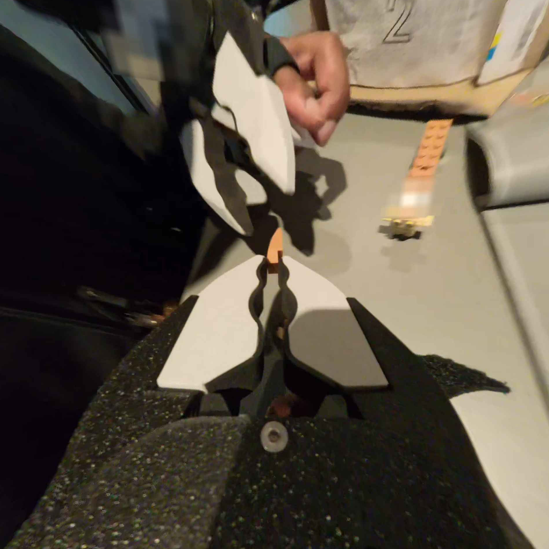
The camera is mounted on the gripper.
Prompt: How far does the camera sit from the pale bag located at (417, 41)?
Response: 23.1 centimetres.

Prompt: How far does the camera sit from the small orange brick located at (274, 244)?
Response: 14.1 centimetres.

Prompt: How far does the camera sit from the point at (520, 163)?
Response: 15.2 centimetres.

